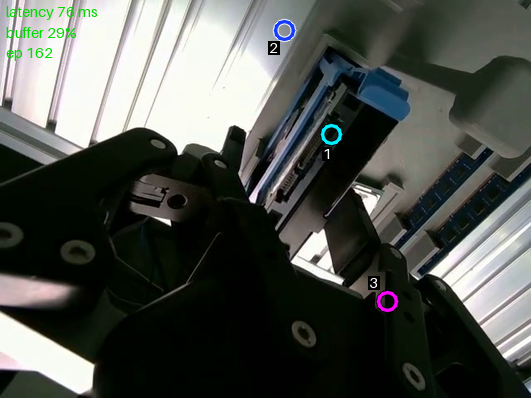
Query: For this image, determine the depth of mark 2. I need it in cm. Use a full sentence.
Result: Mark 2 sits 24.1 centimetres from the camera.
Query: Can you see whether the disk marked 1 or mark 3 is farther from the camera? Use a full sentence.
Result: When the disk marked 1 and mark 3 are compared by camera distance, the farther is the disk marked 1.
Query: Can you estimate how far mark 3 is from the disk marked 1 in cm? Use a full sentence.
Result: The actual distance between the disk marked 1 and mark 3 is close to 6.0 centimetres.
